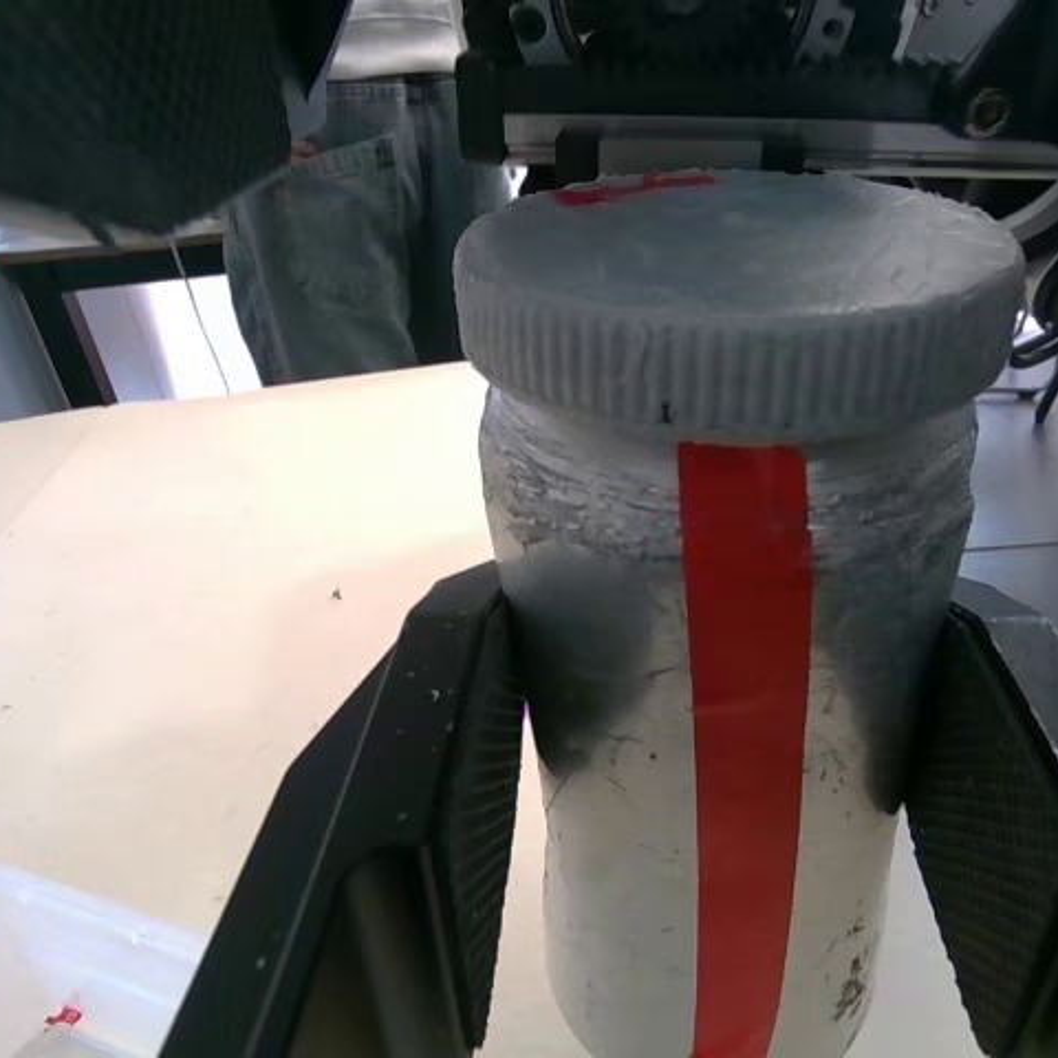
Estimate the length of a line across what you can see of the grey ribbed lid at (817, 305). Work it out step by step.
True span ≈ 4.3 cm
Opposite edges: (459, 305), (1019, 305)
Apparent span = 1019 − 459 = 560 px
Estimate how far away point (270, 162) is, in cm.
6.4
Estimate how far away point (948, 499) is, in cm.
6.9
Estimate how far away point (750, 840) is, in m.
0.08
